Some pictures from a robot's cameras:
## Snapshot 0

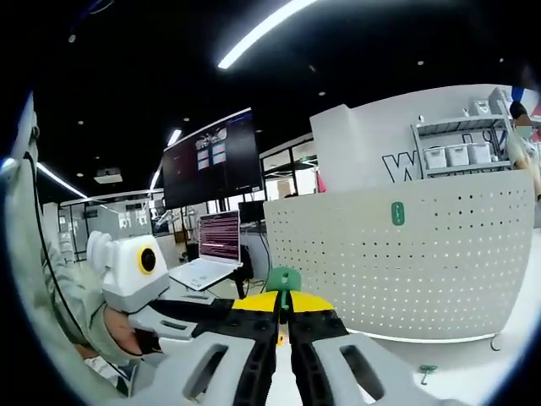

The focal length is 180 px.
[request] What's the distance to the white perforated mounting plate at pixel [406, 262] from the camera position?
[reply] The range from the camera to the white perforated mounting plate at pixel [406, 262] is 27.2 centimetres.
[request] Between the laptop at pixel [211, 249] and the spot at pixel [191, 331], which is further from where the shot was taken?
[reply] Of the spot at pixel [191, 331] and the laptop at pixel [211, 249], the camera is farther from the laptop at pixel [211, 249].
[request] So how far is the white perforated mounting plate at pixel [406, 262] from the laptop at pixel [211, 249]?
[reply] The actual distance between the white perforated mounting plate at pixel [406, 262] and the laptop at pixel [211, 249] is close to 83.4 centimetres.
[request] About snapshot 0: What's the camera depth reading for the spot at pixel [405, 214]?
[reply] The camera sees the spot at pixel [405, 214] at a depth of 27.0 centimetres.
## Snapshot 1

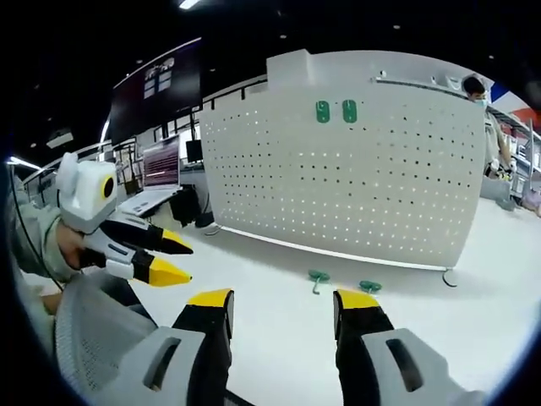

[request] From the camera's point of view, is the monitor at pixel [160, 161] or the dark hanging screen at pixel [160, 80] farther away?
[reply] Comparing the monitor at pixel [160, 161] and the dark hanging screen at pixel [160, 80], the more distant object is the monitor.
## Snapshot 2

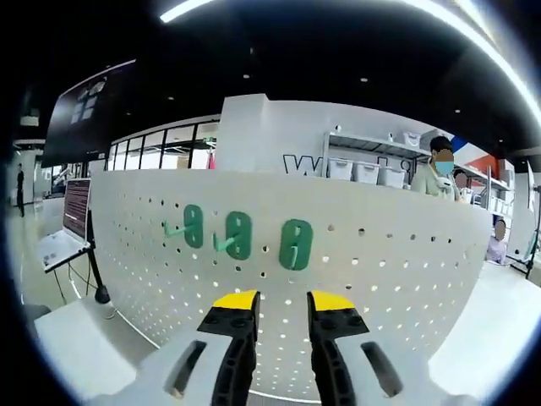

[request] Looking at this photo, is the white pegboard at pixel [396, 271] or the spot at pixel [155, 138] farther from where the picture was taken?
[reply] Between the white pegboard at pixel [396, 271] and the spot at pixel [155, 138], the object deeper in the scene is the spot at pixel [155, 138].
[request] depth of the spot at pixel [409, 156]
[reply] The z-distance from the camera to the spot at pixel [409, 156] is 210.2 centimetres.
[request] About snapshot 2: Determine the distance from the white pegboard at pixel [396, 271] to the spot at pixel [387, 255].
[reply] distance from the white pegboard at pixel [396, 271] to the spot at pixel [387, 255] is roughly 2.0 centimetres
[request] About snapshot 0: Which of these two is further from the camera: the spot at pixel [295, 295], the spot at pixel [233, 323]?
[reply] Between the spot at pixel [295, 295] and the spot at pixel [233, 323], the greater distance from the camera belongs to the spot at pixel [295, 295].
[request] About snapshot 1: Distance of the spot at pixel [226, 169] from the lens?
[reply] The range from the camera to the spot at pixel [226, 169] is 46.6 centimetres.
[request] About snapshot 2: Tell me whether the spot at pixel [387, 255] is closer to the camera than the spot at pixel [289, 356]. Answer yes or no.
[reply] Yes
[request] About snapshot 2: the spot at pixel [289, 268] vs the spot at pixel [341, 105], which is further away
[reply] Checking the spot at pixel [289, 268] against the spot at pixel [341, 105], the farther from the camera turns out to be the spot at pixel [341, 105].
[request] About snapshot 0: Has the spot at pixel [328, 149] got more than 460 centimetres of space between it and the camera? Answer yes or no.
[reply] No
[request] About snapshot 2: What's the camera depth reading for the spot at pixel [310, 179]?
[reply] The picture puts the spot at pixel [310, 179] at a depth of 13.7 centimetres.
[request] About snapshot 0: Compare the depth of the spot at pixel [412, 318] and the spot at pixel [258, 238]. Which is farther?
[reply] Measured from the camera, the farther of the spot at pixel [412, 318] and the spot at pixel [258, 238] is the spot at pixel [258, 238].
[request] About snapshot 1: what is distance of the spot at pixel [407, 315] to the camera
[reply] The picture puts the spot at pixel [407, 315] at a depth of 20.7 centimetres.
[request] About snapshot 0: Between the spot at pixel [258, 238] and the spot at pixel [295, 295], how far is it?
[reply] The Euclidean distance from the spot at pixel [295, 295] to the spot at pixel [258, 238] measures 242.3 centimetres.
